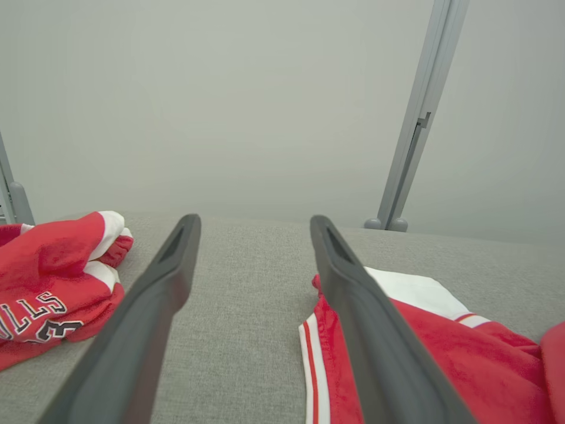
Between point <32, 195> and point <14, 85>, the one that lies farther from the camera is point <32, 195>.
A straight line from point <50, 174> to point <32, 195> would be ten centimetres long.
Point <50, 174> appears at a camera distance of seventy centimetres.
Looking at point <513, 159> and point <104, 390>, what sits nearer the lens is point <104, 390>.
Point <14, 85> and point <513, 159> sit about one hundred sixteen centimetres from each other.
